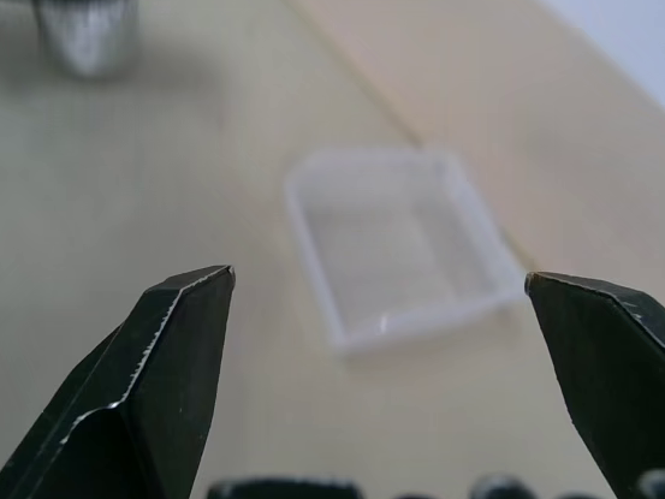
Do you have the box in sight? (yes/no)
yes
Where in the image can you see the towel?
I'd need a view that shows the towel, and this one doesn't.
what depth is the point at 612,461 at
(Unit: cm) Reply in plain English.
Relative to the camera, the point at 612,461 sits at a depth of 7 centimeters.
